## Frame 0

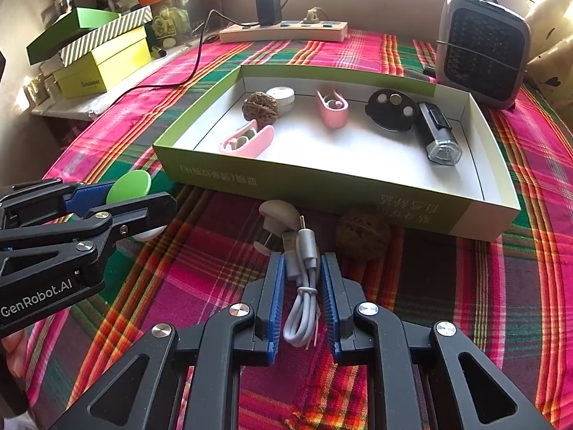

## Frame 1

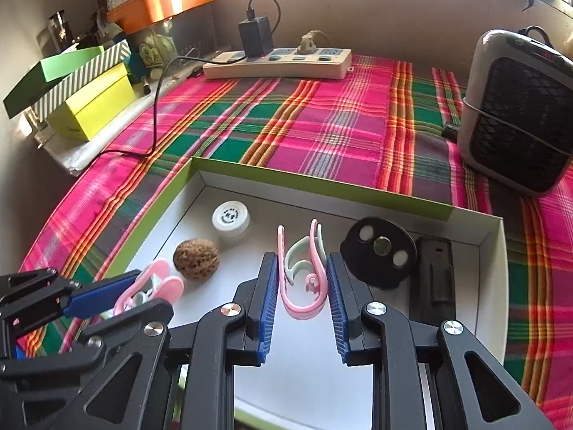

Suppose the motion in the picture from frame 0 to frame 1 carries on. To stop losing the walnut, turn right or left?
Left.

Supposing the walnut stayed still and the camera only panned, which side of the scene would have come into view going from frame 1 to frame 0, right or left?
Left.

